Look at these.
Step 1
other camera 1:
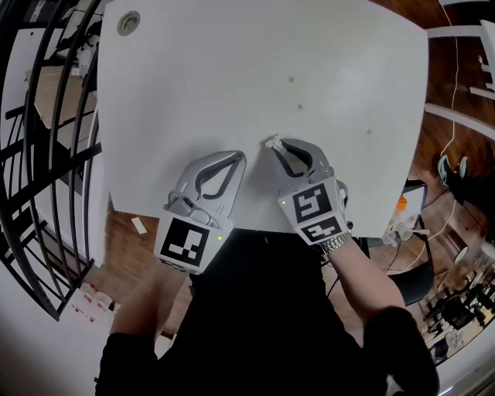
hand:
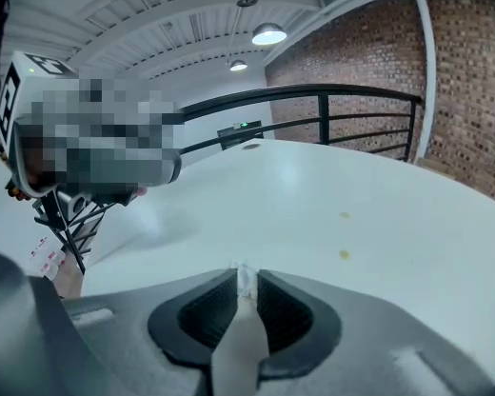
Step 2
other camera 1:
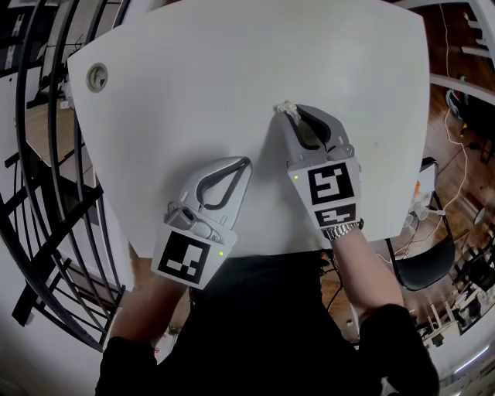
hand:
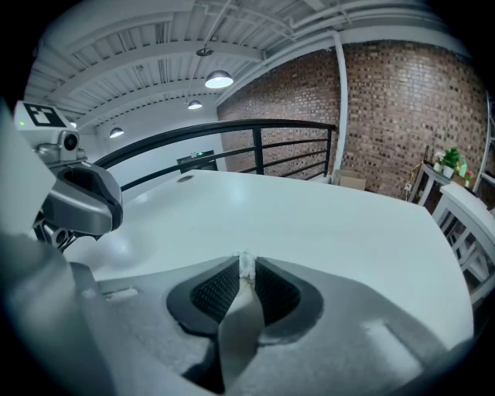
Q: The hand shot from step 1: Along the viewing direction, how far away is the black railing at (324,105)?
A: 31.2 inches
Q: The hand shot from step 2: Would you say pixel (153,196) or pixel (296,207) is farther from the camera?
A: pixel (153,196)
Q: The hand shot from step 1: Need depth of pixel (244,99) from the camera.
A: 26.4 inches
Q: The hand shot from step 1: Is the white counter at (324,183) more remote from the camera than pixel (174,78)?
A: nope
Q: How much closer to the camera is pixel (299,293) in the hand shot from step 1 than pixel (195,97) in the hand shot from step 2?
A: 138.5 inches
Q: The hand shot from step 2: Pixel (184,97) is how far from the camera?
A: 131.2 inches
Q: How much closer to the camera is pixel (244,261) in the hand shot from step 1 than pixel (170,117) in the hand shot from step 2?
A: 129.3 inches
